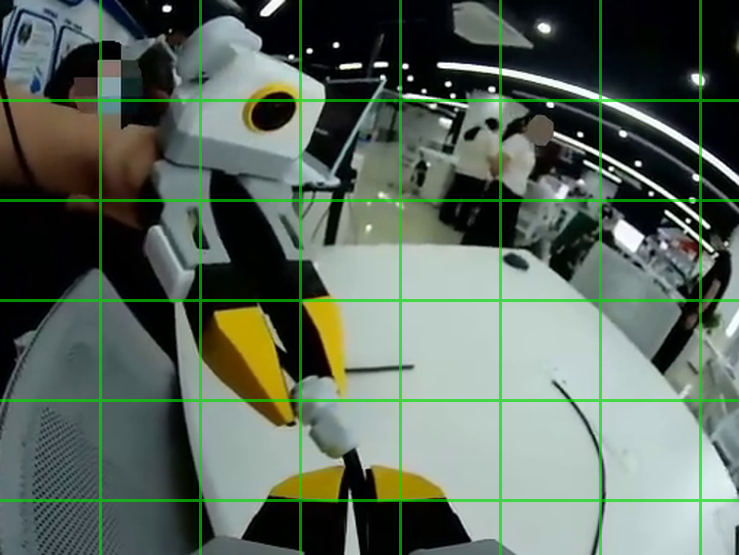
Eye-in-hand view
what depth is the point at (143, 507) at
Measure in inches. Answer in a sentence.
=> Looking through the camera, the point at (143, 507) is about 5.9 inches away.
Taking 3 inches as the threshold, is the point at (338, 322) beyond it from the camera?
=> Yep.
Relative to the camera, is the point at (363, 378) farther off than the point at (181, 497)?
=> Yep.
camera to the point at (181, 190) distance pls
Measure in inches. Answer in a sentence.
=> The point at (181, 190) lies at roughly 4.4 inches from the camera.
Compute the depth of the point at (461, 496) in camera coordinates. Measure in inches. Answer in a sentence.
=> Looking through the camera, the point at (461, 496) is about 10.4 inches away.
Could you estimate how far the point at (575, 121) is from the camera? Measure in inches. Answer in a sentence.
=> The image puts the point at (575, 121) at a depth of 174.7 inches.
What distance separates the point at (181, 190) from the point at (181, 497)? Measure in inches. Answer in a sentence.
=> From the point at (181, 190) to the point at (181, 497) it is 10.7 inches.
